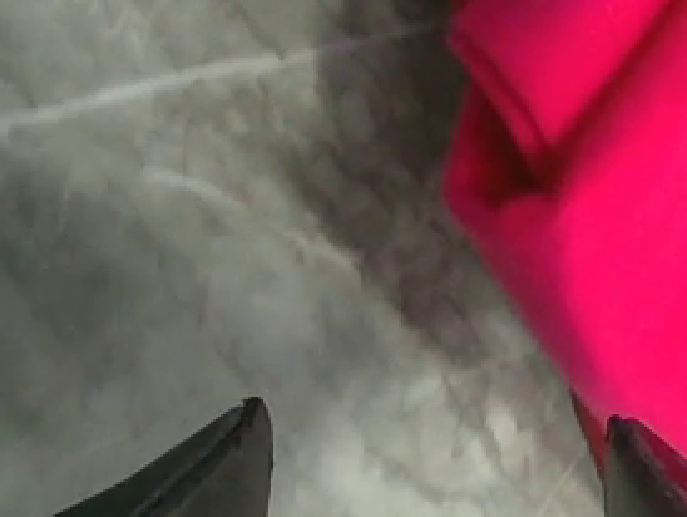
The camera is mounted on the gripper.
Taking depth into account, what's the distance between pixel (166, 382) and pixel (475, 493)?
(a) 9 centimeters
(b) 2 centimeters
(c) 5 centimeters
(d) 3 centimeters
a
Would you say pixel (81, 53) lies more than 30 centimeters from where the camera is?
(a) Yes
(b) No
b
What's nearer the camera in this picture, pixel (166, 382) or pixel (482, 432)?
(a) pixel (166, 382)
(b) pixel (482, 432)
a
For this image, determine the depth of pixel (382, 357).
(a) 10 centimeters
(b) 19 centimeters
b
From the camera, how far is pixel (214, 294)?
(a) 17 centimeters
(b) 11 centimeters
a
